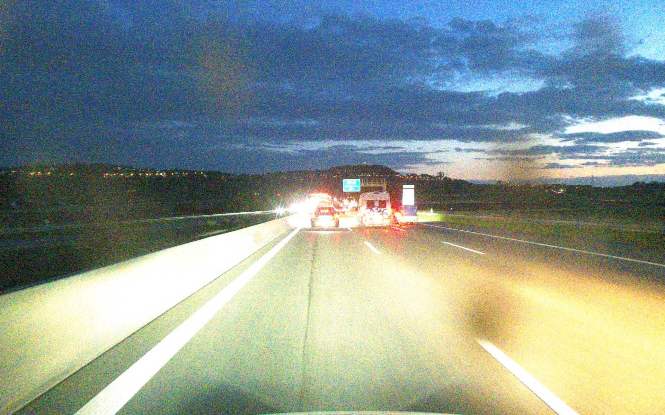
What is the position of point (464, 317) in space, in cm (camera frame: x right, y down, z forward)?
(177, 151, 779)

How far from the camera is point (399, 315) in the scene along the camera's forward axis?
790 centimetres

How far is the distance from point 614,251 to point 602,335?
1349 centimetres

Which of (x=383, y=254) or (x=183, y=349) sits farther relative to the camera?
(x=383, y=254)

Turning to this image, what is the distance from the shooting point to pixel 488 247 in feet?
68.0

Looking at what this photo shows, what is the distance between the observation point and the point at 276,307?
27.6ft

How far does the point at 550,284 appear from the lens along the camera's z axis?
11.1 meters

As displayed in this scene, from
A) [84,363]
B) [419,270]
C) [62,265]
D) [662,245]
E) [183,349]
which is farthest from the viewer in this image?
[662,245]

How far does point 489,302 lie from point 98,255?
6300 mm

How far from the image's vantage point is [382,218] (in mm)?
37590

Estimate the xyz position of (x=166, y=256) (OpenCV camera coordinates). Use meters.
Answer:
(-2.69, 0.78, 8.74)

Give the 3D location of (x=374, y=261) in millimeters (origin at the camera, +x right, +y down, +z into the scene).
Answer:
(1025, 1530, 15591)

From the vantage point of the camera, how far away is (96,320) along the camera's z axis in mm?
5899

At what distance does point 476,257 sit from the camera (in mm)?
16842

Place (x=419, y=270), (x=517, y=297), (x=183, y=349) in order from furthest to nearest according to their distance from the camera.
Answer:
(x=419, y=270) > (x=517, y=297) > (x=183, y=349)

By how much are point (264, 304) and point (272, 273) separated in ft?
13.0

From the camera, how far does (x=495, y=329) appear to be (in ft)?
23.3

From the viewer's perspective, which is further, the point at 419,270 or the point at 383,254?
the point at 383,254

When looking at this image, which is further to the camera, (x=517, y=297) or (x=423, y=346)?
(x=517, y=297)

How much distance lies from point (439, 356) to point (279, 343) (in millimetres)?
1749

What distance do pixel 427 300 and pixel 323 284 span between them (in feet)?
8.17

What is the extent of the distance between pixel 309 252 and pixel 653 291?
418 inches

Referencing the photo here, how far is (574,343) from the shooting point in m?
6.36
